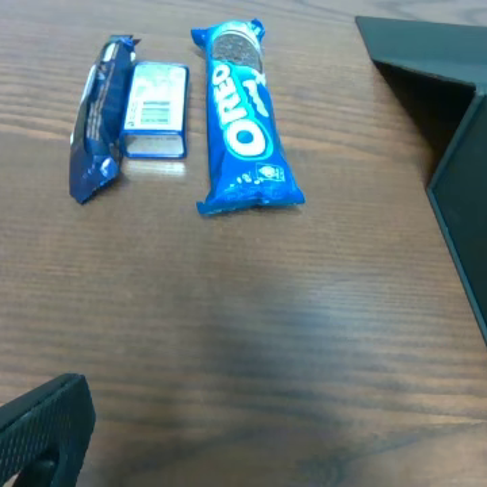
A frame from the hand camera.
Toward which side of the frame must the barcode at 156,108 be moved to get to the Oreo packet at 249,169? Say left or right. Return JSON. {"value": "right"}
Would moving the gripper ahead by 8 cm carry its fingertips past the Oreo packet at 249,169? Return JSON. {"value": false}
would the gripper's fingertips end up short of the barcode at 156,108 after going 12 cm forward? Return JSON. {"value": true}
